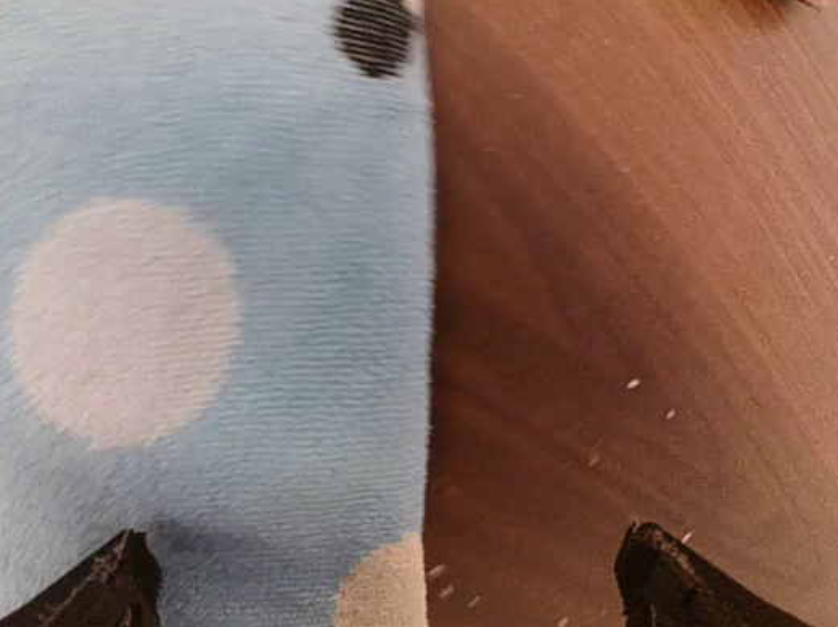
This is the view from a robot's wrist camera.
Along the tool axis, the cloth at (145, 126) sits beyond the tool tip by 4 cm.
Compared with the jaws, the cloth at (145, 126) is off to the left.
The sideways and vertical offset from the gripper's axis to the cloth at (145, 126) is 5 cm left and 7 cm up.
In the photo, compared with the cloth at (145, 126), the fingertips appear lower.
